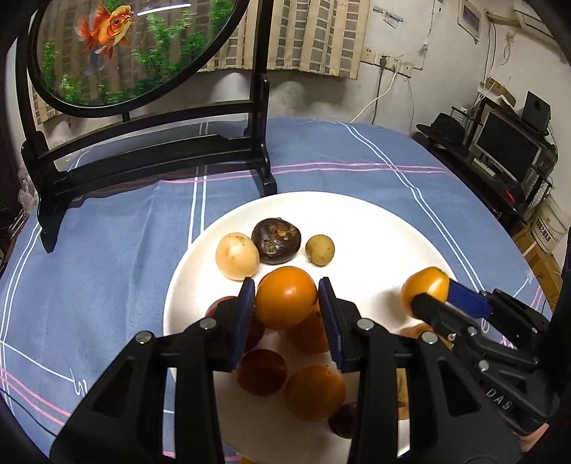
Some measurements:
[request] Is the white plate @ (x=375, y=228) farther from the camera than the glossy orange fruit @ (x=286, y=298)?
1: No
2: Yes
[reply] 2: Yes
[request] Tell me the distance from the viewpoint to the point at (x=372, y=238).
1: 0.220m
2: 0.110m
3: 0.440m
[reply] 1: 0.220m
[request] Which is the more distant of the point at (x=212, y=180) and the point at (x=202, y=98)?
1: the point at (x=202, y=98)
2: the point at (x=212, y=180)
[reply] 1: the point at (x=202, y=98)
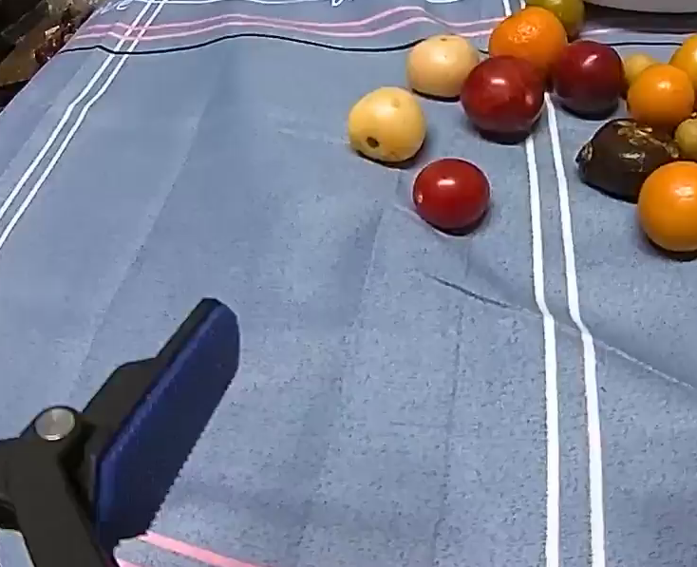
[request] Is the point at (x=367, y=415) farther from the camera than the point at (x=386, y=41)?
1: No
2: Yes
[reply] 1: No
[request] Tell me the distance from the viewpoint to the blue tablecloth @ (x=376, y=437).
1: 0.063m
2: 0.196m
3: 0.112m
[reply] 2: 0.196m
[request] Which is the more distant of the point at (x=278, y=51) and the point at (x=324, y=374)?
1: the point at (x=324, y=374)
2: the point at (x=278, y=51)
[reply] 2: the point at (x=278, y=51)
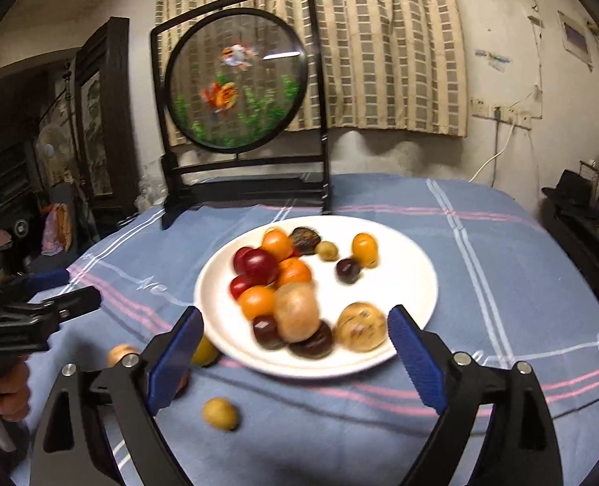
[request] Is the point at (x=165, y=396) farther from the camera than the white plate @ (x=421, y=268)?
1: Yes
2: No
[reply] 2: No
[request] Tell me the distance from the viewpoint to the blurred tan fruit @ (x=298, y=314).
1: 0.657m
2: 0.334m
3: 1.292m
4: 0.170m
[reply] 4: 0.170m
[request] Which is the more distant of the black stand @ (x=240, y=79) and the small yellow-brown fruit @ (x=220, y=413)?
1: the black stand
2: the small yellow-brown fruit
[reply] 1: the black stand
